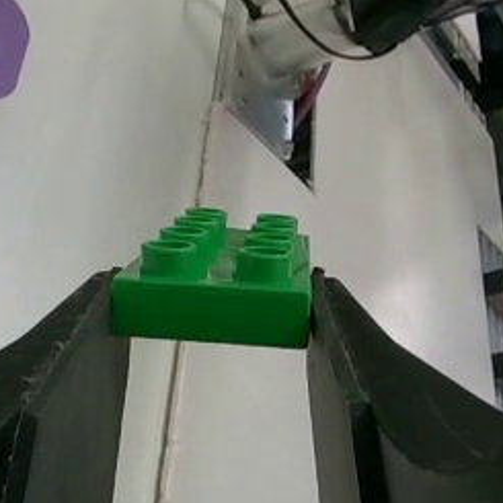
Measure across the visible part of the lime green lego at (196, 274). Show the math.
Physical size ~ 3.1 cm
Endpoints: (125, 270), (310, 283)
Size in the image = sqrt((310 - 125)**2 + (283 - 270)**2) = 185 px
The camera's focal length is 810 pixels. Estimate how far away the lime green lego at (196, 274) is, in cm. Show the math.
Depth = focal length * physical size / size in the image = 810 * 3.1 / 185 = 13.6 cm
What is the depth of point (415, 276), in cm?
79.3
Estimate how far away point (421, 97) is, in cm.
97.7
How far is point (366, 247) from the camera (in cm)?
71.4
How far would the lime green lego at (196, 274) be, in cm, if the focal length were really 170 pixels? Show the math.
Depth = focal length * physical size / size in the image = 170 * 3.1 / 185 = 2.8 cm
